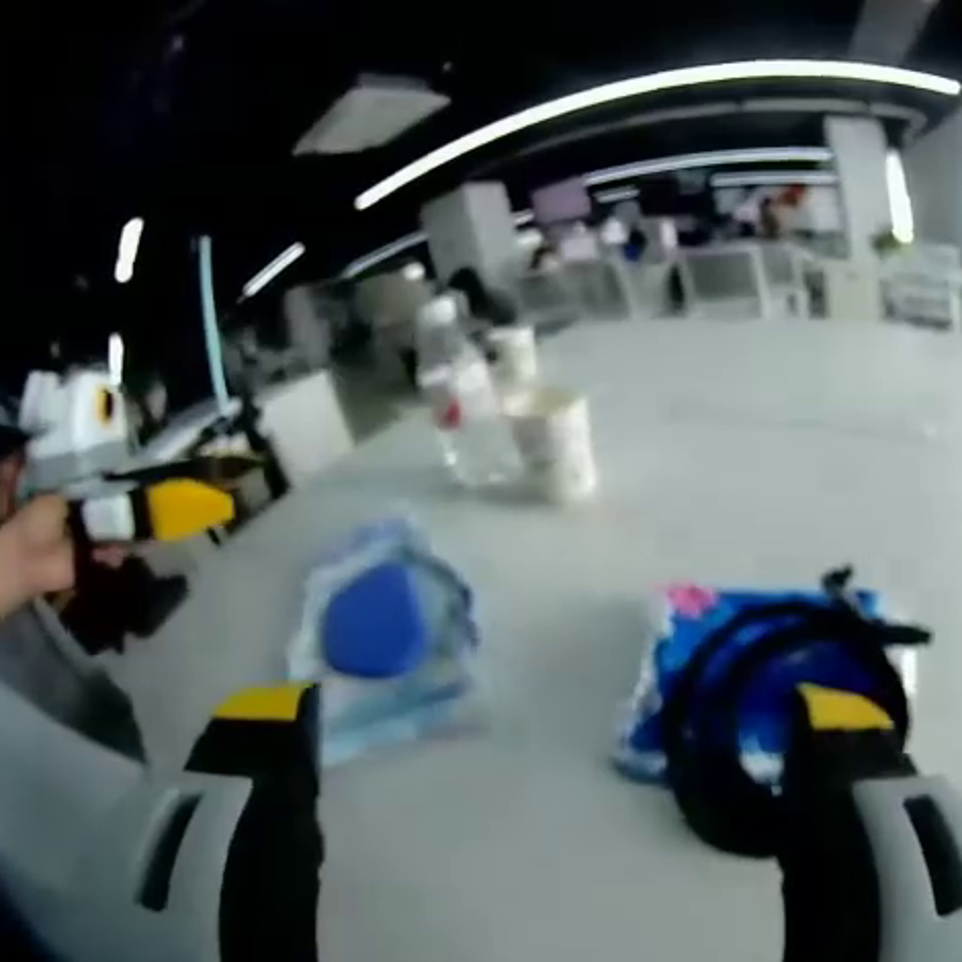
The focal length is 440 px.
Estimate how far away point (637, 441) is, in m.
0.42
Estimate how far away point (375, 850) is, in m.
0.14
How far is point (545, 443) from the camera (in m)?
0.32
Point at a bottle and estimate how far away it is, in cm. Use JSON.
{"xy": [455, 379], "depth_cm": 35.2}
